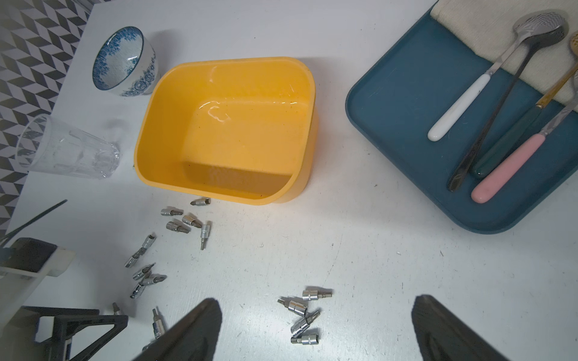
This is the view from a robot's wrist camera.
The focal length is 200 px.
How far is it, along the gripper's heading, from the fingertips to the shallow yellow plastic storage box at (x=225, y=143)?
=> roughly 23.9 cm
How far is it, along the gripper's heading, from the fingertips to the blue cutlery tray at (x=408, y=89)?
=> roughly 21.6 cm
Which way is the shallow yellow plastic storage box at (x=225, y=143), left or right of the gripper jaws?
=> left
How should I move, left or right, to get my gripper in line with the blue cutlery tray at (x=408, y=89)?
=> right
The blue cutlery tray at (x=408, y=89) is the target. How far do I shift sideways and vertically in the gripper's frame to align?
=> 13.3 cm to the right, then 7.6 cm up
